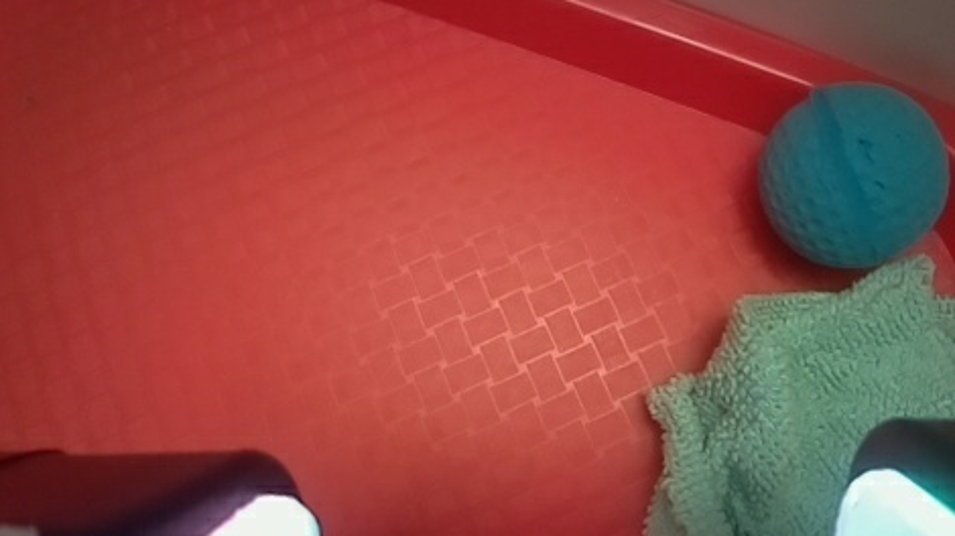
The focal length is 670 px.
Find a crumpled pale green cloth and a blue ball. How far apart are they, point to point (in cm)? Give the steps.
Crumpled pale green cloth: pixel (815, 437), depth ≈ 13.0 cm
Blue ball: pixel (852, 173), depth ≈ 13.1 cm
Gap across the image ≈ 5.2 cm
Depth gap = 13.1 - 13.0 = 0.1 cm
Distance = sqrt(gap across the image^2 + depth gap^2) = sqrt(5.2^2 + 0.1^2) = 5.2 cm
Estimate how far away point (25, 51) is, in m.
0.17
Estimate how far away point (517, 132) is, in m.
0.17
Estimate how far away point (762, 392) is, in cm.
12.3
